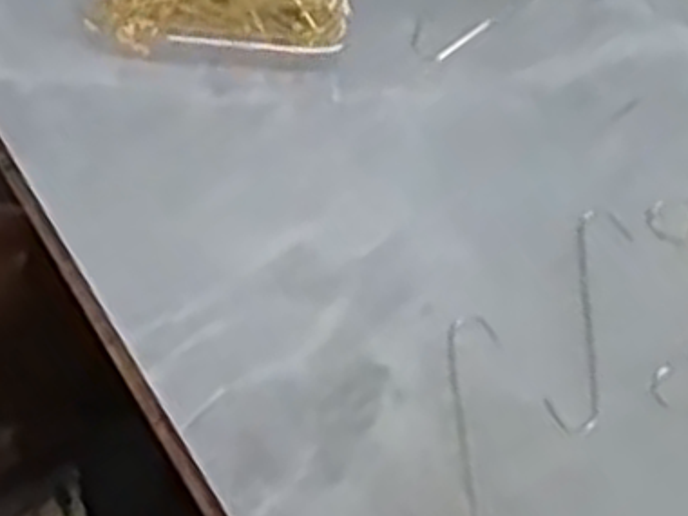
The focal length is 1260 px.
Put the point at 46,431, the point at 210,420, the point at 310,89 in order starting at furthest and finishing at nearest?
the point at 46,431 > the point at 310,89 > the point at 210,420

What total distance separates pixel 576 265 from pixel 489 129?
4.7 cm

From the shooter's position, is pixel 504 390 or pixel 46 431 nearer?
pixel 504 390

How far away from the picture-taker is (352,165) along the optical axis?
13.95 inches

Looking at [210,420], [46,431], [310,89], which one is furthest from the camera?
[46,431]

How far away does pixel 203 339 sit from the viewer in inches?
13.15

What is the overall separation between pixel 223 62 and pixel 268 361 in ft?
0.30

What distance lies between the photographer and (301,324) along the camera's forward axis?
1.103 feet

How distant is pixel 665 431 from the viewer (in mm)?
329

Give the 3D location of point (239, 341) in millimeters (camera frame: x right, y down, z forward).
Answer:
(-28, 22, 334)

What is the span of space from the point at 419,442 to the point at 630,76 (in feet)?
0.42

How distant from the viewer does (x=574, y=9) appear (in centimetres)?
37.8

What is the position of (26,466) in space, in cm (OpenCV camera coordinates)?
(-25.3, 16.5, 100.0)

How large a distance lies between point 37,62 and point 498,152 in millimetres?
136

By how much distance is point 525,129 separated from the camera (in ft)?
1.18

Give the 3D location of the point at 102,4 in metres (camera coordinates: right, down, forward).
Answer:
(-0.071, -0.074, 0.363)

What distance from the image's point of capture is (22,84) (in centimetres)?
36.1

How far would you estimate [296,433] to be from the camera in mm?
325

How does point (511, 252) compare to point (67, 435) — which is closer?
point (511, 252)

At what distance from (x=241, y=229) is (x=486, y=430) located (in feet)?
0.28

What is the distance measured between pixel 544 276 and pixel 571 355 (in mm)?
23

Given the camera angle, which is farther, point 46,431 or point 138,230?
point 46,431

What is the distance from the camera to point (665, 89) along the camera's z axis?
367mm
